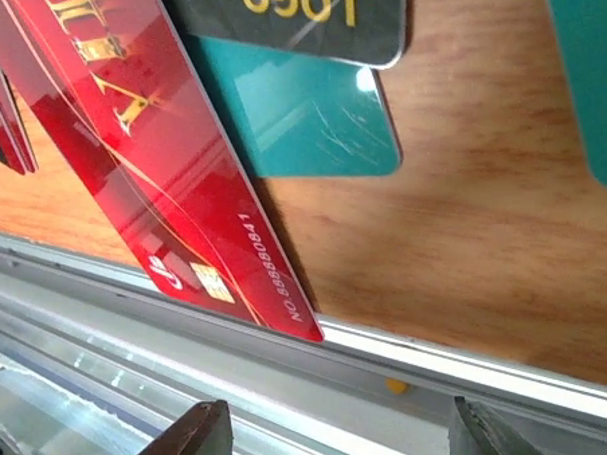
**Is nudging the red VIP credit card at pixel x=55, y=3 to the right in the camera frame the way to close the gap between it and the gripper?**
yes

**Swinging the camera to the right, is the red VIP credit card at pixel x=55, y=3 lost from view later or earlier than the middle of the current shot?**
earlier

